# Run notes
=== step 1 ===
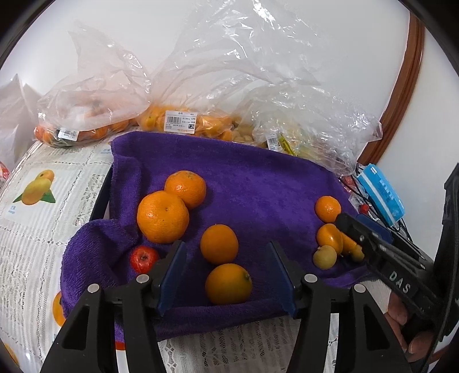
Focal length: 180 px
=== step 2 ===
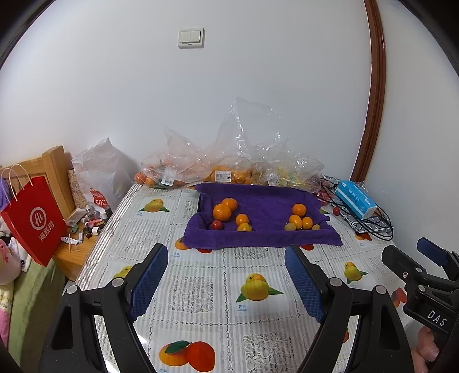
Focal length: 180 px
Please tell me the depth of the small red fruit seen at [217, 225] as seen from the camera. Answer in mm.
about 401 mm
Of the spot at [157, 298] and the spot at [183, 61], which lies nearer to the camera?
the spot at [157, 298]
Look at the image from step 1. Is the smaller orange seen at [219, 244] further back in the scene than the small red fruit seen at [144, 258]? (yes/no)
yes
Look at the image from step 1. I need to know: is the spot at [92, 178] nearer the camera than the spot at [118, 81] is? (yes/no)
no
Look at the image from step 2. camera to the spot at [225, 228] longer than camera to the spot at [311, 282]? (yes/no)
yes
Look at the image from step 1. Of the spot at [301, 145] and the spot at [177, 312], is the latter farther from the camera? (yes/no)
no
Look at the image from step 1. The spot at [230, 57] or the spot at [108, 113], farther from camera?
the spot at [108, 113]
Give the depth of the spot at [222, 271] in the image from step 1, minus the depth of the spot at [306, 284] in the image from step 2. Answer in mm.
35 mm
